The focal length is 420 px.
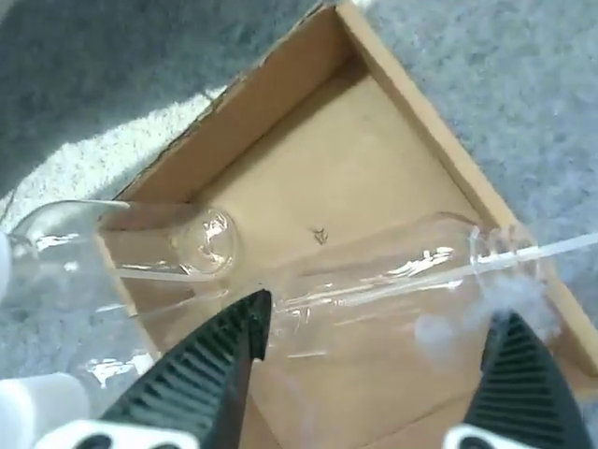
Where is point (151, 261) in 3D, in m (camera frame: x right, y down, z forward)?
(-0.079, 0.018, 0.211)

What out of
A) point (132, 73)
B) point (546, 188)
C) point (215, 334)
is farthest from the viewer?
point (132, 73)

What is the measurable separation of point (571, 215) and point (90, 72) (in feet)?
0.86

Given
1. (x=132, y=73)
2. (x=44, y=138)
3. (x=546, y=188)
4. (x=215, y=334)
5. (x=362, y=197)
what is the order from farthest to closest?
1. (x=44, y=138)
2. (x=132, y=73)
3. (x=362, y=197)
4. (x=546, y=188)
5. (x=215, y=334)

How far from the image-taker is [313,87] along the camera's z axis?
0.627 ft

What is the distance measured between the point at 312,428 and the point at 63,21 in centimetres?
27.7

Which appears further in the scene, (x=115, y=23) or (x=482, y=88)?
(x=115, y=23)

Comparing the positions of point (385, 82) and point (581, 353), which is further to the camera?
point (385, 82)

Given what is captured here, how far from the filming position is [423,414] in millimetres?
179

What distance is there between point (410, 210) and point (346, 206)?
1.14 inches

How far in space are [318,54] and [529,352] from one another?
132 millimetres

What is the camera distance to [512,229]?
0.13 meters

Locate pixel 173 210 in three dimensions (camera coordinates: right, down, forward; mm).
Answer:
(-71, -7, 220)

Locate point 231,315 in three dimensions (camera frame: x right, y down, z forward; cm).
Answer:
(-2.1, 2.5, 11.5)

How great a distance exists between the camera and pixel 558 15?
6.24 inches

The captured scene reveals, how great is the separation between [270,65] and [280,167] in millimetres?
52

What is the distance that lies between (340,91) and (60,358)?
242 millimetres

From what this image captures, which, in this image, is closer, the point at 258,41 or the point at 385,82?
the point at 385,82

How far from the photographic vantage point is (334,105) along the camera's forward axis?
7.54 inches

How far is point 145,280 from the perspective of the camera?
0.20 m

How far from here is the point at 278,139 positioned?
0.20 meters

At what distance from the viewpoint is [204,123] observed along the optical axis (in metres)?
0.18

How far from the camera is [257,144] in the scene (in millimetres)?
208
